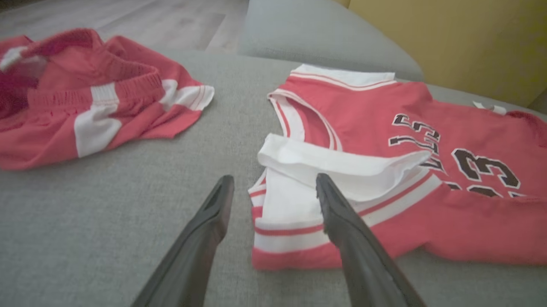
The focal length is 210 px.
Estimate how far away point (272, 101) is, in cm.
25.0
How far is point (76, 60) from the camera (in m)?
0.157
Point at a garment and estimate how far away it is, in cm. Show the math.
Position in the image: (95, 94)
Endpoints: (93, 31), (109, 148)
Apparent size = sqrt((109 - 93)^2 + (148 - 31)^2) = 118 px
Physical size ≈ 9.5 cm
Distance = focal length * physical size / apparent size = 210 * 9.5 / 118 = 16.9 cm
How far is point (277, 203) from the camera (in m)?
0.144
